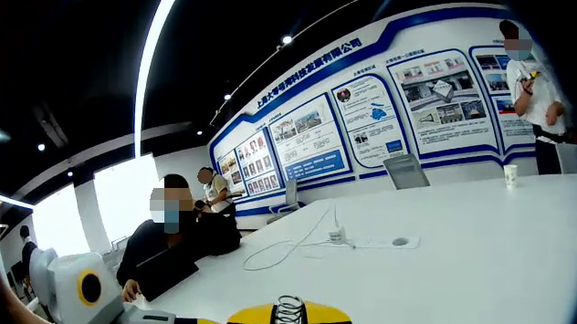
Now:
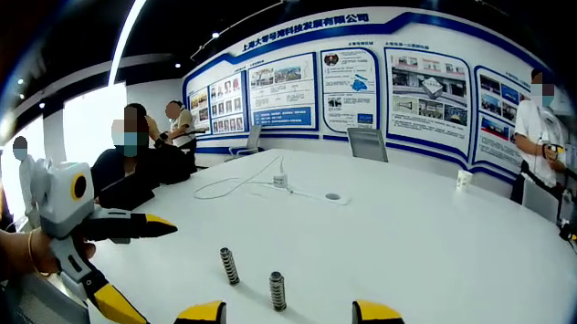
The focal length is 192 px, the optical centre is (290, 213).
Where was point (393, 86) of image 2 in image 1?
[409, 103]
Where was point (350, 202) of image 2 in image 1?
[419, 243]
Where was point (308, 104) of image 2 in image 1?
[335, 147]
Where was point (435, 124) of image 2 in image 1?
[459, 128]
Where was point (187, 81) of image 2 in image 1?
[213, 147]
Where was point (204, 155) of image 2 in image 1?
[245, 218]
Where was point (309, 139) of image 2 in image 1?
[347, 182]
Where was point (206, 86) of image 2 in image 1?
[232, 149]
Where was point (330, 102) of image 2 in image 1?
[357, 139]
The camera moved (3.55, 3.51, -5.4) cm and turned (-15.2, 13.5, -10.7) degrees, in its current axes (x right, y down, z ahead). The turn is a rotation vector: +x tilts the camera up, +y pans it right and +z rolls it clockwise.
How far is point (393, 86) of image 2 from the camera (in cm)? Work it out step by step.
In image 1: (409, 103)
Lens distortion: too large to triangulate
Depth: about 144.9 cm
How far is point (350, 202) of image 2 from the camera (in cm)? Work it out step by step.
In image 1: (419, 243)
Lens distortion: too large to triangulate
Depth: about 47.3 cm
